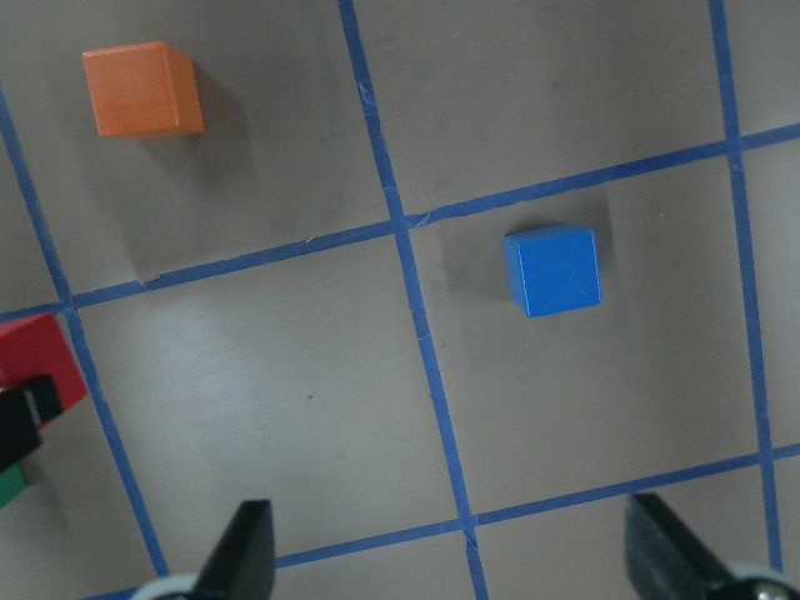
**Interpolating halfway from the red block at [34, 349] toward the blue block at [554, 274], is the new point to the left or right of where you started?**
right

**Relative to the blue block at [554, 274], is steering to the right a move away from or toward it?**
toward

**Would someone who claims the red block at [34, 349] lies left of the image centre be mistaken?**
no

